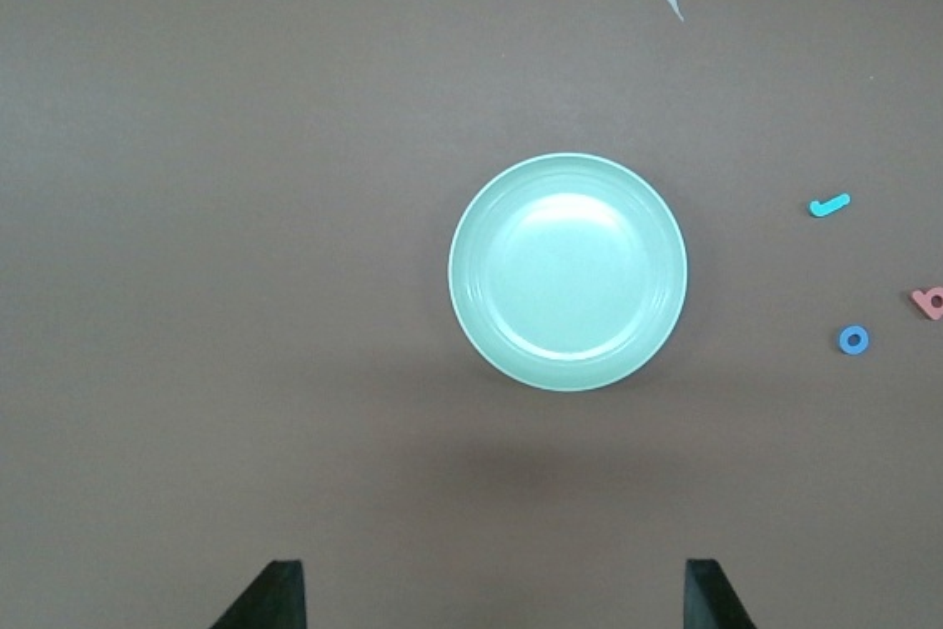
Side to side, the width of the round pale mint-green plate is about 196 mm.
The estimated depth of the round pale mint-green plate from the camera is 555 mm.
